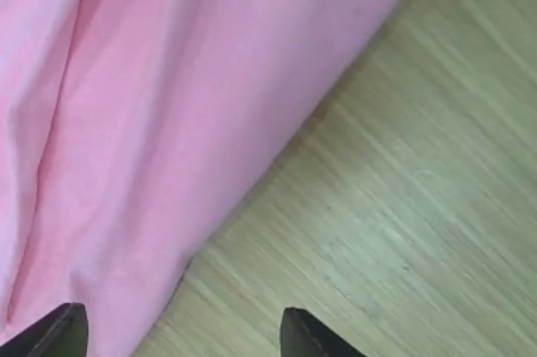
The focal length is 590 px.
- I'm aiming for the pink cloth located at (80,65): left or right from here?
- Left.
